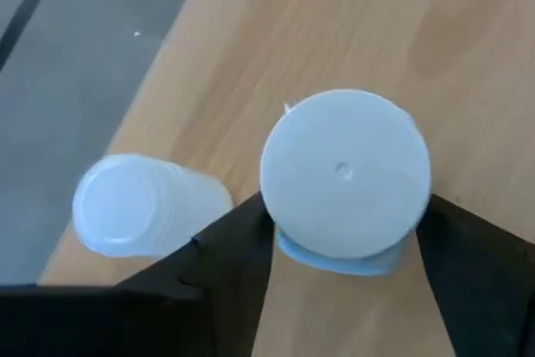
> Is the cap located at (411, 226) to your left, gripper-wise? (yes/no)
No.
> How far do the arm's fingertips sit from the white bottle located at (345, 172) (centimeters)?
Looks like 2.7 centimeters.
